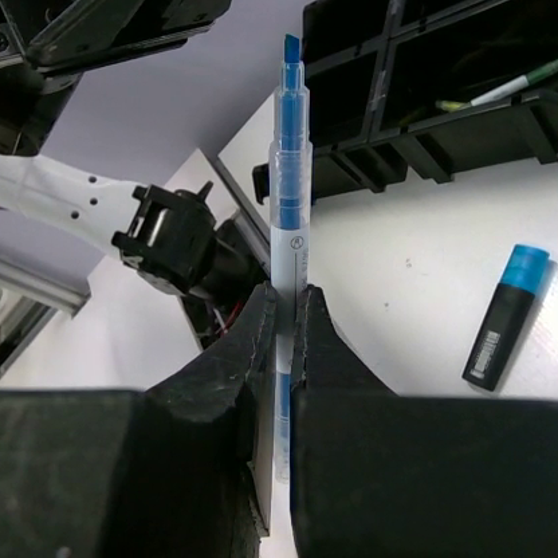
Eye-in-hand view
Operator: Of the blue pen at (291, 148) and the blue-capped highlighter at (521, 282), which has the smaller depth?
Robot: The blue pen is closer.
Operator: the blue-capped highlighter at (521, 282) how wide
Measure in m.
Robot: Best guess: 0.024 m.
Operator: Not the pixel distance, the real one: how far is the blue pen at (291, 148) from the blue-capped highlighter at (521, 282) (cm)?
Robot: About 29.0 cm, straight-line.
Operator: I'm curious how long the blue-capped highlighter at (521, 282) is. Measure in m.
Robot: 0.103 m or so.
